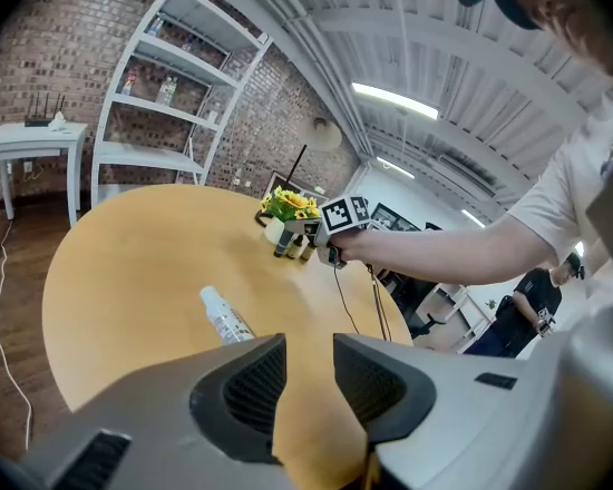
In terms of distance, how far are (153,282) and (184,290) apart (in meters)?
0.055

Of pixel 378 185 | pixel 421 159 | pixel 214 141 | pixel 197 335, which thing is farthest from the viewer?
pixel 378 185

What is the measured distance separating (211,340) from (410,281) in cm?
126.8

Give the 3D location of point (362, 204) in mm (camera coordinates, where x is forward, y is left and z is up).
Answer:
(334, -116, 85)

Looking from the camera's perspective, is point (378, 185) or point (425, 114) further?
point (378, 185)

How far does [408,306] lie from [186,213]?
1.363 m

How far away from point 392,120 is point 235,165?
3.454 metres

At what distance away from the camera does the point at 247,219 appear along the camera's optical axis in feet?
1.966

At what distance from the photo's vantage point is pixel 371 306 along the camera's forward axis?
506 mm

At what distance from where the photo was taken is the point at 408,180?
183.56 inches

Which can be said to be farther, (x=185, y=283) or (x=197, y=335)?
(x=185, y=283)

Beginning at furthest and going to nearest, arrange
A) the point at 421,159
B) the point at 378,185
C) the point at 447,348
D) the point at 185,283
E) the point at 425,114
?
the point at 378,185
the point at 421,159
the point at 447,348
the point at 425,114
the point at 185,283

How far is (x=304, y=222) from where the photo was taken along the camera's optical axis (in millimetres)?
377

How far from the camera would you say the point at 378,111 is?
9.816 feet

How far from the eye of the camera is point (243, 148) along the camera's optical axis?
222.4cm

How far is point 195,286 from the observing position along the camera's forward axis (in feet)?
0.865

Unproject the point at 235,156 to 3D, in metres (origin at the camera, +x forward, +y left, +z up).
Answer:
(2.209, 1.040, 1.304)

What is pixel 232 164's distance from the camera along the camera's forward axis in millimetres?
2248

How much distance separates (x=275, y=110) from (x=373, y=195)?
13.805 feet

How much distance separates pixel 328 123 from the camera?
0.498 meters

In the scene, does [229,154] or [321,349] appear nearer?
[321,349]

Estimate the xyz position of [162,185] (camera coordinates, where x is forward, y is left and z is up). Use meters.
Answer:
(0.484, 0.523, 0.218)

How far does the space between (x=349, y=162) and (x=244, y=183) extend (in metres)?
3.942
